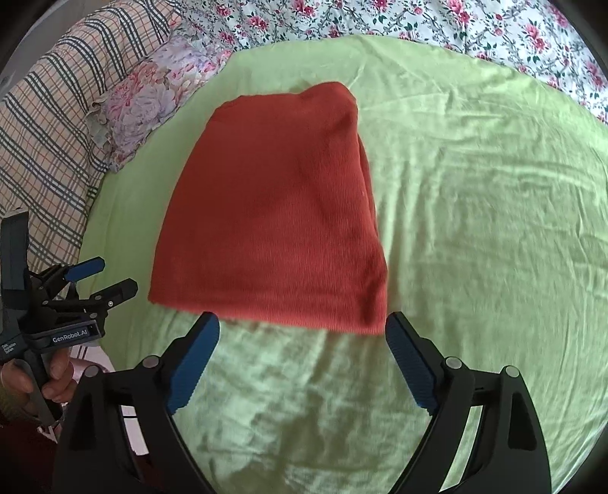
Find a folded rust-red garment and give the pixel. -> (274, 220)
